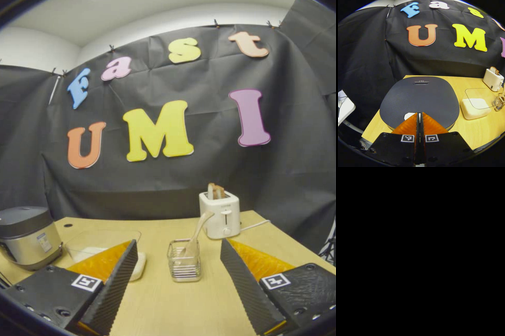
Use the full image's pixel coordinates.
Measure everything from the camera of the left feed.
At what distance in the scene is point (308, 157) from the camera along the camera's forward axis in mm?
612

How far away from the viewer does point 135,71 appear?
2.992ft

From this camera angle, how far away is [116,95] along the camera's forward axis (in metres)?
0.928

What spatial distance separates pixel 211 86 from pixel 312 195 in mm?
799

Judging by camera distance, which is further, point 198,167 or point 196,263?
point 198,167

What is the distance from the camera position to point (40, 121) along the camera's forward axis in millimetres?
956

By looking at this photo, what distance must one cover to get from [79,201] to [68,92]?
0.945 metres

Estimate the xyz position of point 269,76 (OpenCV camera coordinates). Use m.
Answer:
(0.509, -0.555, 0.649)

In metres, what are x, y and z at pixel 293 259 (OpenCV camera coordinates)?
(0.338, 0.273, 0.299)

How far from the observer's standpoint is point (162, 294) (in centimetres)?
27.5

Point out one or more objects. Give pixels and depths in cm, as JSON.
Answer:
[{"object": "chopstick holder", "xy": [183, 260], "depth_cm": 32.3}]

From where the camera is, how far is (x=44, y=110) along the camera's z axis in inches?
38.80

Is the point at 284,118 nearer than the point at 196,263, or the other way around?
the point at 196,263

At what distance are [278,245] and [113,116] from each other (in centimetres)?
105.0

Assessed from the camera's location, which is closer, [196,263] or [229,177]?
[196,263]

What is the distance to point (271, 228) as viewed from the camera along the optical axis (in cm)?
54.1

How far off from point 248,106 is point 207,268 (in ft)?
2.499

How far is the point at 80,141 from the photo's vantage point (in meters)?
0.980
